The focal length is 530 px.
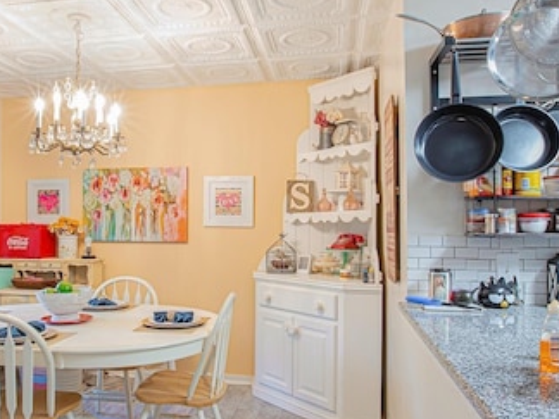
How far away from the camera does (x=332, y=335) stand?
328 cm

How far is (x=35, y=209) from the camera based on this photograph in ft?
14.5

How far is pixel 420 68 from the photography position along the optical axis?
2435mm

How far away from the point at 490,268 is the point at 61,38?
2.69 meters

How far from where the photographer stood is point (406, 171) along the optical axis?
2.46m

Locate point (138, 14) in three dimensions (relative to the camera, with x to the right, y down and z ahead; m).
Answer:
(-0.77, -1.05, 2.83)

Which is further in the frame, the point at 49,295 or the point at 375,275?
the point at 375,275

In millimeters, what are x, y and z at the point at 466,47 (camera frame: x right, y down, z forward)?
(726, -634, 2183)

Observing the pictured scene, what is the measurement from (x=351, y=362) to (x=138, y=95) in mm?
2700

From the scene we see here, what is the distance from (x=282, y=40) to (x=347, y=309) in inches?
66.3

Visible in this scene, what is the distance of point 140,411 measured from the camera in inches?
134

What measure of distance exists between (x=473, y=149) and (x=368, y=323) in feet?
4.58

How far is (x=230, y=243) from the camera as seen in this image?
13.8 ft

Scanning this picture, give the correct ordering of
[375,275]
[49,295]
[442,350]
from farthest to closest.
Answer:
[375,275]
[49,295]
[442,350]

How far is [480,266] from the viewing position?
235 centimetres

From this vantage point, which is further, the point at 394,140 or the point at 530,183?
the point at 394,140

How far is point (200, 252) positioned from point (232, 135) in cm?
98

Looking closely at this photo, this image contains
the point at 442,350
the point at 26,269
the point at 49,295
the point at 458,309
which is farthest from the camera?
the point at 26,269

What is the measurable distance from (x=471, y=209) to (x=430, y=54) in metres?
0.71

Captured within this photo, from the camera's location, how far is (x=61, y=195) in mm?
4399

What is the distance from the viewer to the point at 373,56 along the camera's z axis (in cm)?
363

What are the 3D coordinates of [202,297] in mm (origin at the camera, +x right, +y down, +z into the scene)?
(-630, 716, 4214)

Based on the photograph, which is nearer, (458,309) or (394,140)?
(458,309)
